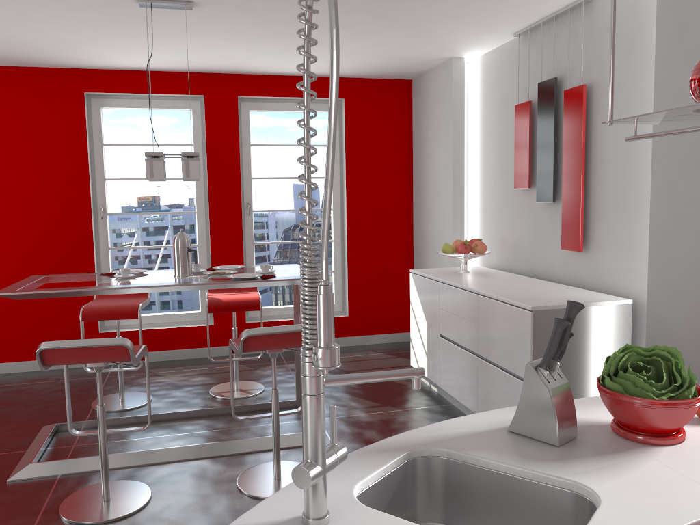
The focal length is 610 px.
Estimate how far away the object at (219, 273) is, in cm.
371.1
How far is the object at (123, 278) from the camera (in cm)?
364.2
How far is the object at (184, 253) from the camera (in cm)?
366.0
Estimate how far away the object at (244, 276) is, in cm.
352.3
